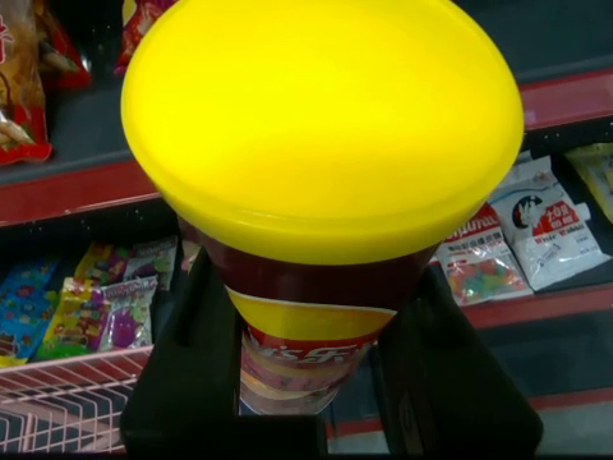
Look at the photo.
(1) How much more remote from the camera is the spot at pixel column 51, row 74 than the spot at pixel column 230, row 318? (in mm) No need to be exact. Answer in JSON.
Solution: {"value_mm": 405}
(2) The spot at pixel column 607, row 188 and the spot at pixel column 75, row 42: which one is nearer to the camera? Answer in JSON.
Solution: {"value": "spot at pixel column 75, row 42"}
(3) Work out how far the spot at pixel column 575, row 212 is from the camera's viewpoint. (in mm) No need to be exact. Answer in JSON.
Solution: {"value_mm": 730}
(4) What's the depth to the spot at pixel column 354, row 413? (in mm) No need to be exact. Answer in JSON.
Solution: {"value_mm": 938}
